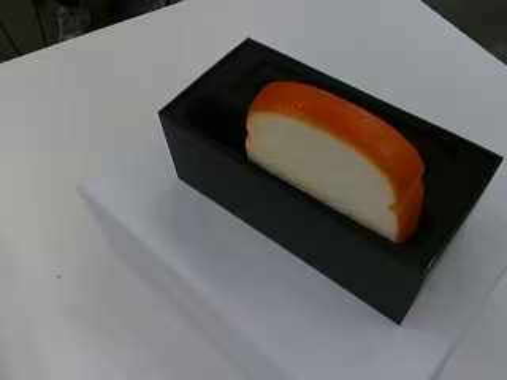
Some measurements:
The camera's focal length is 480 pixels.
Input: How much length does the black holder near 300,230 have in millimeters? Roughly is fine.
Output: 191 millimeters
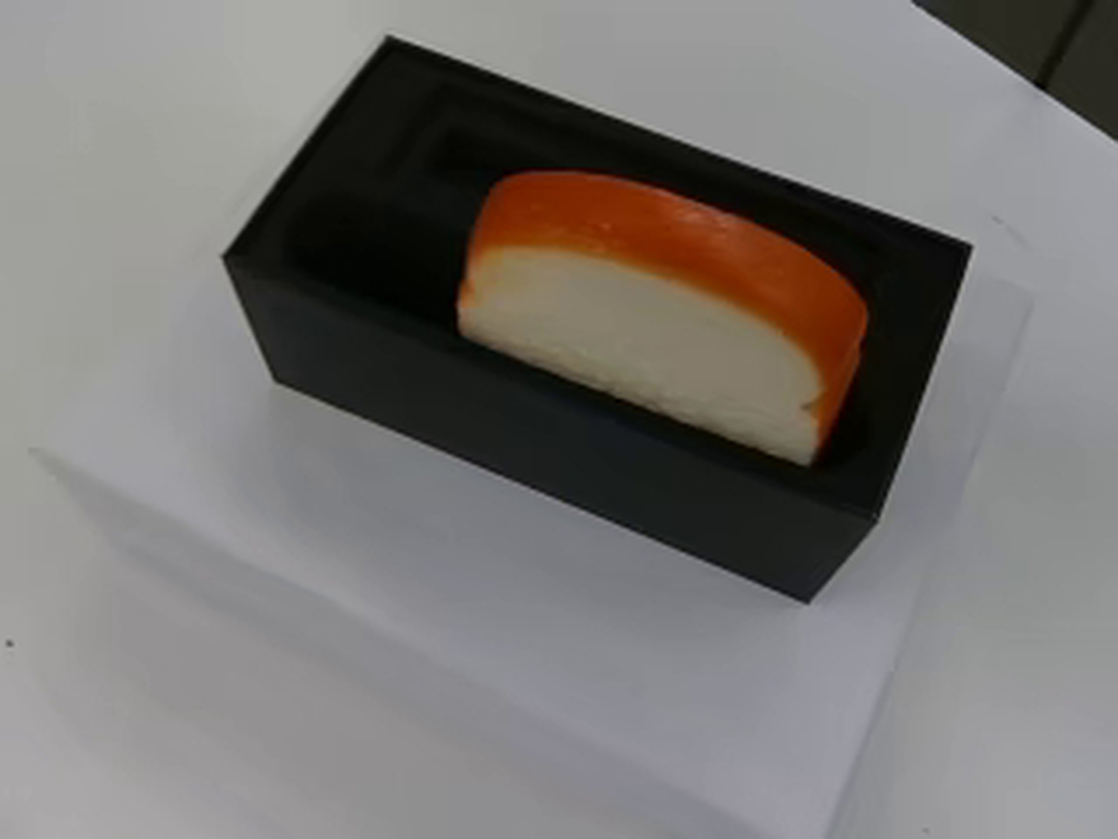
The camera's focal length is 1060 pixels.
Input: How much length does the holder near 578,449 have in millimeters? Roughly is fine.
Output: 189 millimeters
